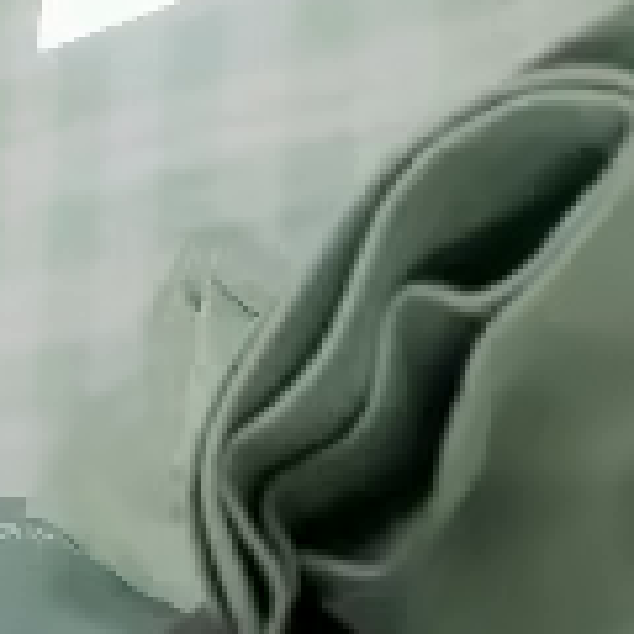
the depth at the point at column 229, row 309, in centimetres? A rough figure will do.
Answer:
It's 54 centimetres away.
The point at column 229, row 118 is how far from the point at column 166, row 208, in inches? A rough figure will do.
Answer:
roughly 2 inches
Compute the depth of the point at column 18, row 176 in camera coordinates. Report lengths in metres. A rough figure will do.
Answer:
About 0.66 metres from the camera.
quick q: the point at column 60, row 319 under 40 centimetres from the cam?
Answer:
no
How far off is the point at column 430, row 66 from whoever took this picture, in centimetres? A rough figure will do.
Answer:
Its depth is about 51 centimetres.
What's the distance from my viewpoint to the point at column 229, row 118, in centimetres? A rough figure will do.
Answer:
The camera is 57 centimetres from the point at column 229, row 118.
